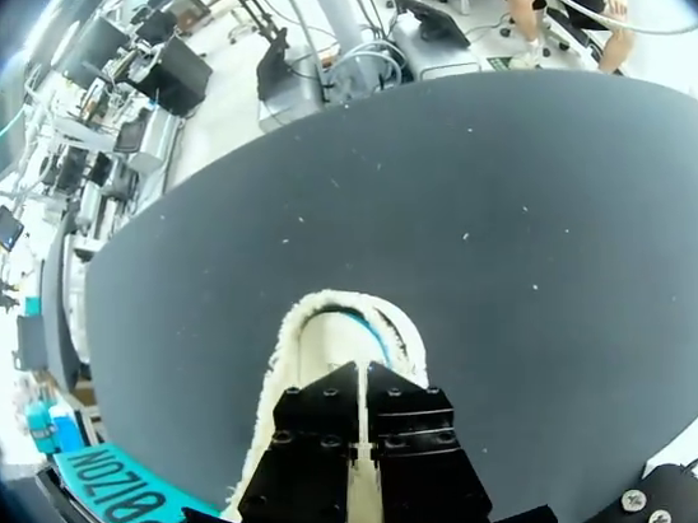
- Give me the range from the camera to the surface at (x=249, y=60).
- 1476 mm.
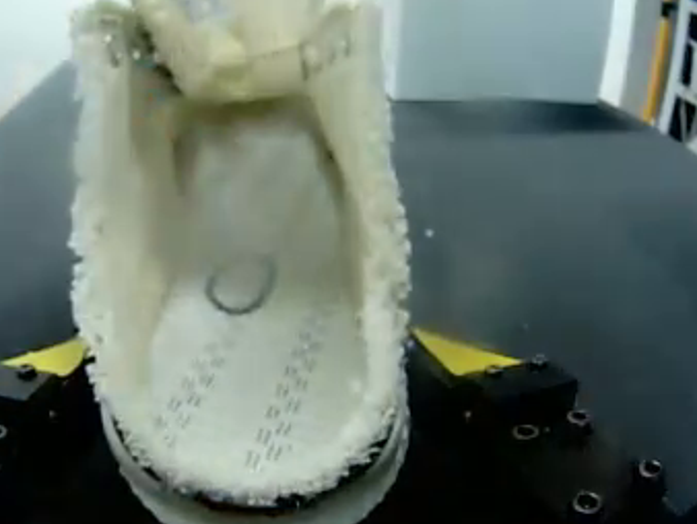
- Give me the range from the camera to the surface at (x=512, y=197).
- 239 mm.
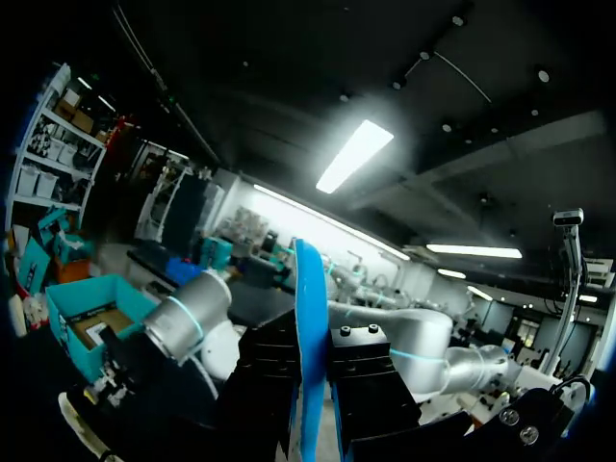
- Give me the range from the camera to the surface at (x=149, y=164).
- 3663 mm.
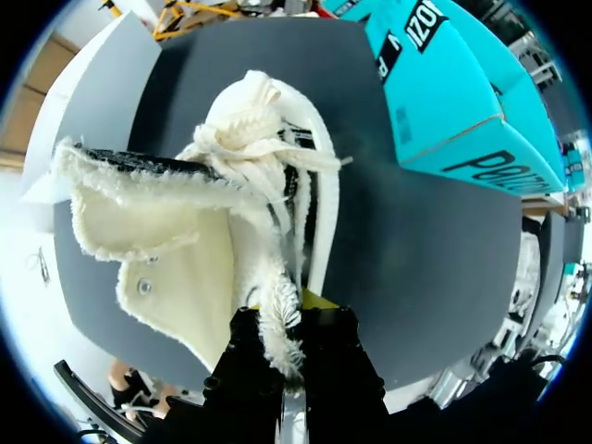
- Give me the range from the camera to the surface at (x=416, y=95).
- 143 mm.
